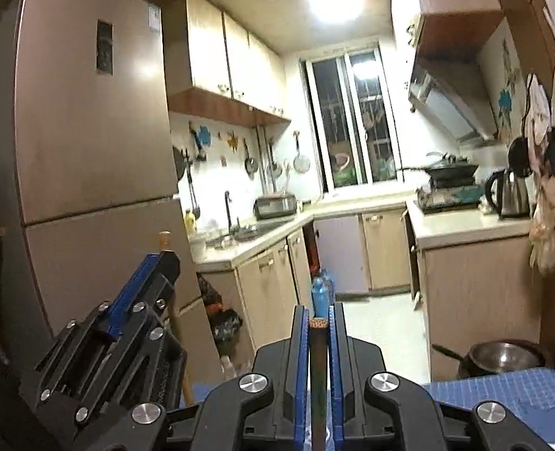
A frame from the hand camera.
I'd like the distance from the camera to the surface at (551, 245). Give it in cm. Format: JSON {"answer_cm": 91.5}
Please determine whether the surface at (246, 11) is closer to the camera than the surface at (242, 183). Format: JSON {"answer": true}
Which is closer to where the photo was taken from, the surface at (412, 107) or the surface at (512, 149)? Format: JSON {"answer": "surface at (512, 149)"}
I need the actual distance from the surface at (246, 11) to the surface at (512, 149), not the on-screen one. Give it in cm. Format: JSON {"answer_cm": 203.0}
